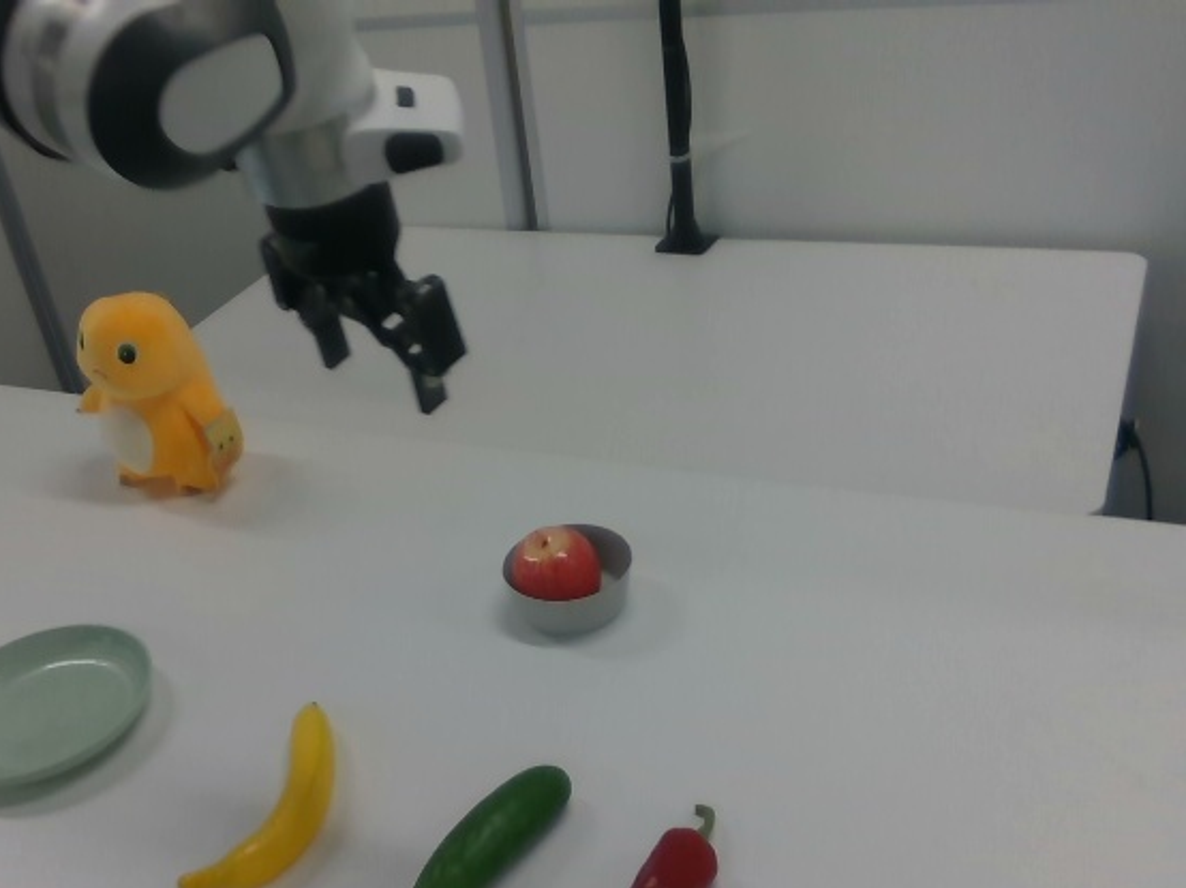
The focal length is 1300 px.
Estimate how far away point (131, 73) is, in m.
0.593
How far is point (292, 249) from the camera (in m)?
0.763
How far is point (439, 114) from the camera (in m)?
0.719
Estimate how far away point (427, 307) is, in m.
0.774
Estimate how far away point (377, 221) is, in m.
0.760
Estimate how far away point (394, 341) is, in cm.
80.5
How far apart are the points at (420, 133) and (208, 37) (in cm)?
14.2
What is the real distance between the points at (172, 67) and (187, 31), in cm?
2.0
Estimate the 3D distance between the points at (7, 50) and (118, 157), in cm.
8.1
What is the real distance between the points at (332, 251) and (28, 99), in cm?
18.8
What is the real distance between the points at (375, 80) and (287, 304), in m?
0.185
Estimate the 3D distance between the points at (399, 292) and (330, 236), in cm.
5.6
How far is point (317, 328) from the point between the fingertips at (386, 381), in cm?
5.8
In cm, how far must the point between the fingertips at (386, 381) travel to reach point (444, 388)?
5.8
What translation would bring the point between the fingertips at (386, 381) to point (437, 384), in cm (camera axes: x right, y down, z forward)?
3.7, 0.6, -4.8
